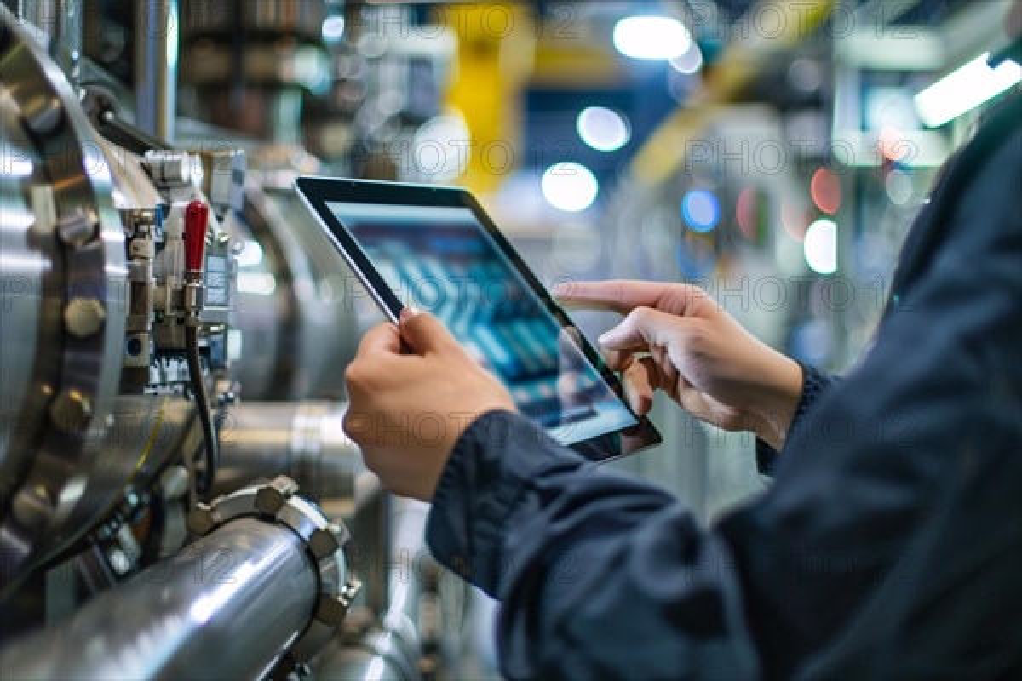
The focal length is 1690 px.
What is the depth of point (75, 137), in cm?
98.4
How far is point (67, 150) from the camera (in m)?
0.99
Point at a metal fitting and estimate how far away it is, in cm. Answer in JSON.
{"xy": [315, 543], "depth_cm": 113.0}
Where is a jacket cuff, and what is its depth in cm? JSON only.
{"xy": [488, 492], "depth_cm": 96.3}
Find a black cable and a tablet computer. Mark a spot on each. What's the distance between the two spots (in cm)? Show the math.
Black cable: pixel (201, 407), depth: about 111.5 cm
Tablet computer: pixel (479, 303), depth: about 124.3 cm
Gap across the image: about 19.5 cm
Depth gap = 124.3 - 111.5 = 12.8 cm
Total distance = sqrt(gap across the image^2 + depth gap^2) = sqrt(19.5^2 + 12.8^2) = 23.3 cm
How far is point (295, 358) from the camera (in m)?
1.61
